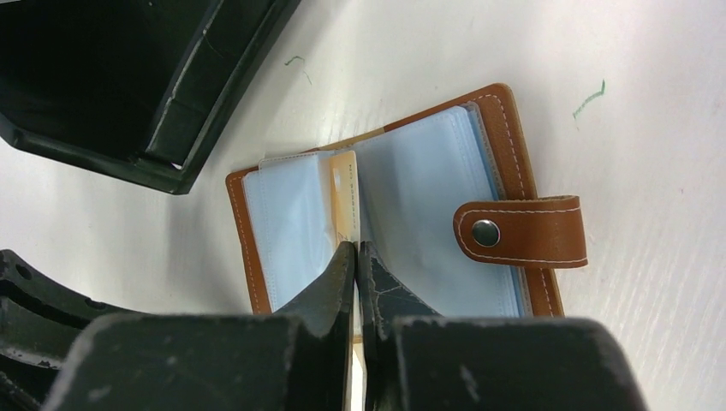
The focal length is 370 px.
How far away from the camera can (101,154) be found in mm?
161

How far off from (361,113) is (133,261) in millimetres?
179

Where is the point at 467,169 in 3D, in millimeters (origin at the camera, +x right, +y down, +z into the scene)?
(47, -16, 164)

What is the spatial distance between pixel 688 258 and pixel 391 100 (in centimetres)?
13.9

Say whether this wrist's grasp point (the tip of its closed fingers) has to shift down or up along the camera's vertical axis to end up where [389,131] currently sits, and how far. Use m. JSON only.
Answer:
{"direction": "up", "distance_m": 0.053}

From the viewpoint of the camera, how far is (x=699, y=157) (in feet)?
0.47

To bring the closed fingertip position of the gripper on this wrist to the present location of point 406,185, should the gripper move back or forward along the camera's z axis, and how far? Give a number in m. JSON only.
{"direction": "forward", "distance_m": 0.026}

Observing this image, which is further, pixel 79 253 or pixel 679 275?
pixel 79 253

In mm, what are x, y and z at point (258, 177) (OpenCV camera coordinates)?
(-55, -16, 197)

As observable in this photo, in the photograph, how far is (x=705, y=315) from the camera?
0.488ft

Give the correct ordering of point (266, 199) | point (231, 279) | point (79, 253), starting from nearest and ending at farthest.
point (266, 199) < point (231, 279) < point (79, 253)

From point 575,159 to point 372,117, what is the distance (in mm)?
91

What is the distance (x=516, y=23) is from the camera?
154 millimetres

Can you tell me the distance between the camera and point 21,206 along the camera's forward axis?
10.37 inches

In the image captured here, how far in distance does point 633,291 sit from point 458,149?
95mm

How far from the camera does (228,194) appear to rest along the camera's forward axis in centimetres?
20.9

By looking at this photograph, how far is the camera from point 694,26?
13.6cm

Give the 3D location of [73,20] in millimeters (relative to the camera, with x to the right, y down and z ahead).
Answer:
(-170, -110, 217)

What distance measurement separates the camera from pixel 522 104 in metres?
0.16

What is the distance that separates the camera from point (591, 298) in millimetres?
161

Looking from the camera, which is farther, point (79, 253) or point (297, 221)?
point (79, 253)

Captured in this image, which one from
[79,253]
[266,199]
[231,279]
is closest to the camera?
[266,199]

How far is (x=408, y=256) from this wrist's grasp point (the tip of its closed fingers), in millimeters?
40

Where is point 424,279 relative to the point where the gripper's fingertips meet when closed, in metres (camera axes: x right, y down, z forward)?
(0.032, 0.018, 0.029)

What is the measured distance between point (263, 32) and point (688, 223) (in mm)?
189

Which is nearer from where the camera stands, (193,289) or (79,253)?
(193,289)
